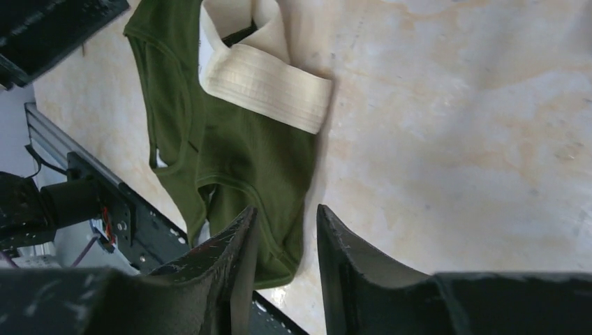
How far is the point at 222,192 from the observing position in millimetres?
263

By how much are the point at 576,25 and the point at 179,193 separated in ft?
1.043

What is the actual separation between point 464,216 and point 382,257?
0.106 m

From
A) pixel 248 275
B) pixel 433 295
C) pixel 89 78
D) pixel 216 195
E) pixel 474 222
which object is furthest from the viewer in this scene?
pixel 89 78

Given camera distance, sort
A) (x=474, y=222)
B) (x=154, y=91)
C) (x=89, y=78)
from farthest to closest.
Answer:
(x=89, y=78)
(x=154, y=91)
(x=474, y=222)

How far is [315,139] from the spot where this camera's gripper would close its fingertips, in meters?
0.077

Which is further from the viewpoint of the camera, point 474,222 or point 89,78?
point 89,78

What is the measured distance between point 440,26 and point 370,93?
0.049 metres

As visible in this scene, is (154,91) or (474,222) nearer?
(474,222)

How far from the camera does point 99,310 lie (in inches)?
1.22

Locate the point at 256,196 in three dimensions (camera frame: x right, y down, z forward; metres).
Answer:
(-0.031, 0.021, 0.239)

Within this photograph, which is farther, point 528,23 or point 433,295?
point 528,23

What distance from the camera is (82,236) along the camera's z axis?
1.803 feet

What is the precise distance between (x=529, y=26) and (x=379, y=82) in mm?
71

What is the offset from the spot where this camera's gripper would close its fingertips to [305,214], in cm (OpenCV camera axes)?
(1.1, 1.4, 8.4)

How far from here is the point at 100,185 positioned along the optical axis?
1.419 ft

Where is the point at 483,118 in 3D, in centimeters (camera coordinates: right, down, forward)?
(9.4, -2.5, 15.0)

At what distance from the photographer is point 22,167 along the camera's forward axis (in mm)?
624

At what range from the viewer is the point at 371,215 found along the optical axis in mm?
199

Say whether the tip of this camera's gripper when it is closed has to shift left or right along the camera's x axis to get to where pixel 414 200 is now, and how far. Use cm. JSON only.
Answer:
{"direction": "right", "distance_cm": 7.5}

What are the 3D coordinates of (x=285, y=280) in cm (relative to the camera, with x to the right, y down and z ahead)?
(-0.9, 9.4, 25.3)

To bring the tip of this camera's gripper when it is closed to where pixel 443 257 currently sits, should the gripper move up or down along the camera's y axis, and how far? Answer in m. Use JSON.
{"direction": "down", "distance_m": 0.031}

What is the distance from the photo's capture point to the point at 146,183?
0.372 m

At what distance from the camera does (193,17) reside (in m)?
0.248

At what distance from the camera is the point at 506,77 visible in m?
0.141

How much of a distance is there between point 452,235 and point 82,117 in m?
0.504

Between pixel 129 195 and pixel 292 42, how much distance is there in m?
0.324
